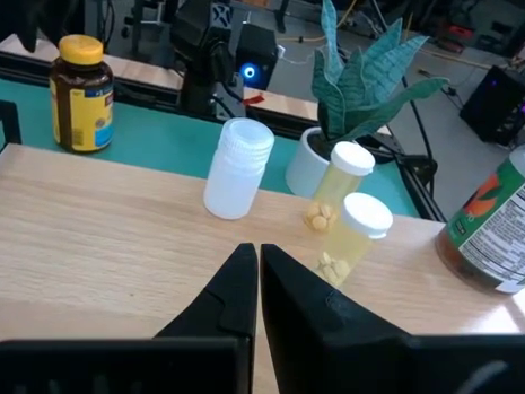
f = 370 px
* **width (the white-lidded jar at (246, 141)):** 3.2 centimetres
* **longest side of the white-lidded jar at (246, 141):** 6.6 centimetres
